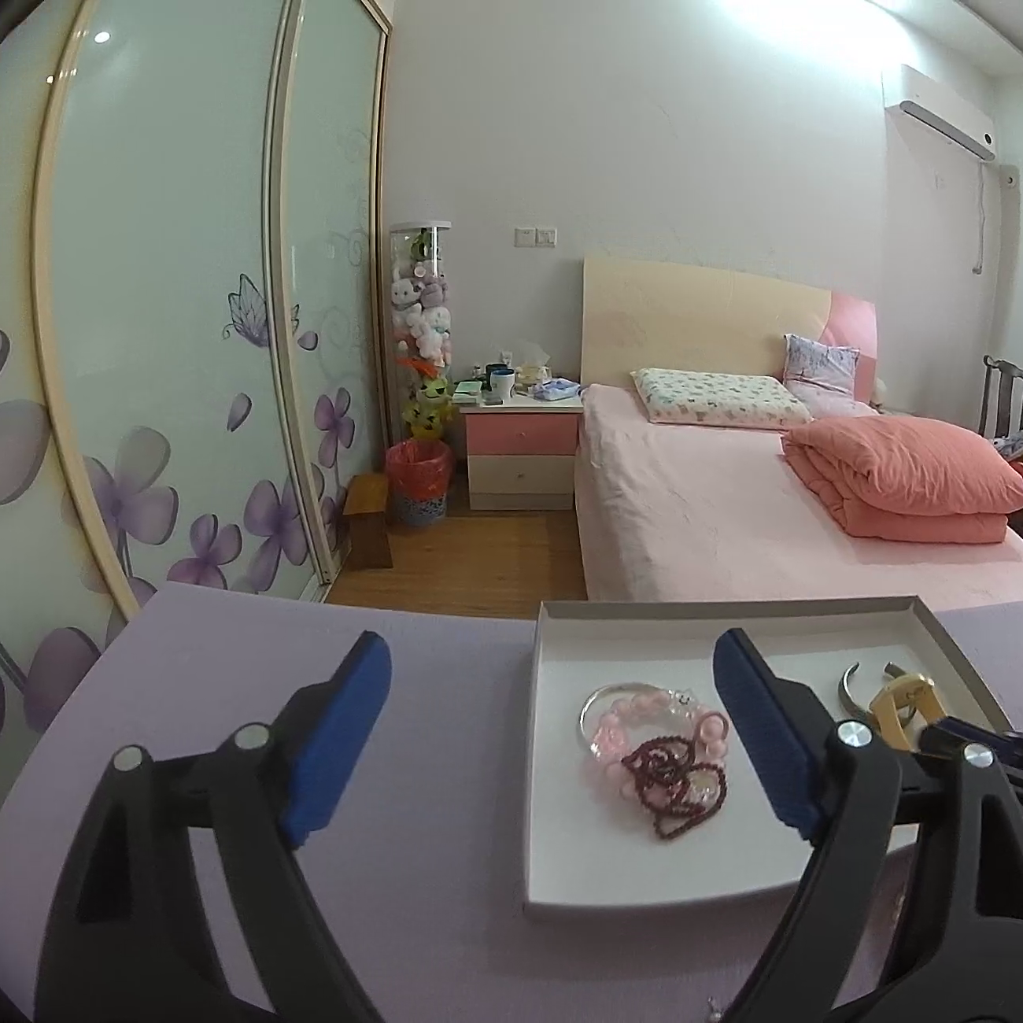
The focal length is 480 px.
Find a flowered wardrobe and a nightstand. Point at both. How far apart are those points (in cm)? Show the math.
Flowered wardrobe: at (155, 392), depth ≈ 68.4 cm
Nightstand: at (522, 445), depth ≈ 186.3 cm
Gap across the image ≈ 66.0 cm
Depth gap = 186.3 - 68.4 = 117.9 cm
Distance = √(gap across the image² + depth gap²) = √(66.0² + 117.9²) = 135.1 cm
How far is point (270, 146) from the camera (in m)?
0.844
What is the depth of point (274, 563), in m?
1.197
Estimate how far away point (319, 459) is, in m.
1.457
